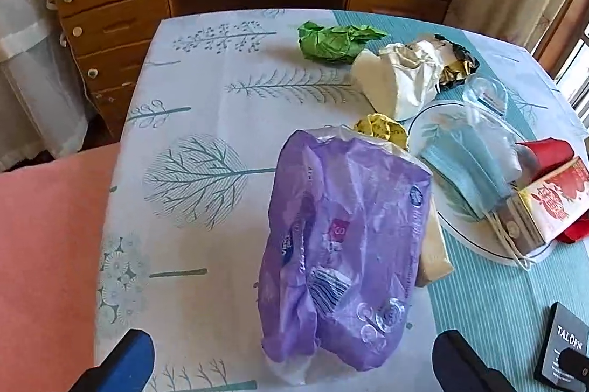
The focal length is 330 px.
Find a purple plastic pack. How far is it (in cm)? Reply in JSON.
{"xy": [349, 202], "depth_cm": 17.1}
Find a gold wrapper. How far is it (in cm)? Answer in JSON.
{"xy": [382, 126], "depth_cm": 24.0}
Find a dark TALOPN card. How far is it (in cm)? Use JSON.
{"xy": [567, 330], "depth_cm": 21.5}
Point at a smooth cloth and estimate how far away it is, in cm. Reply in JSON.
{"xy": [20, 240], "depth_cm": 36.1}
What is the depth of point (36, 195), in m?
0.393
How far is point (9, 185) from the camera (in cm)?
39.9
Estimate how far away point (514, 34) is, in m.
0.561
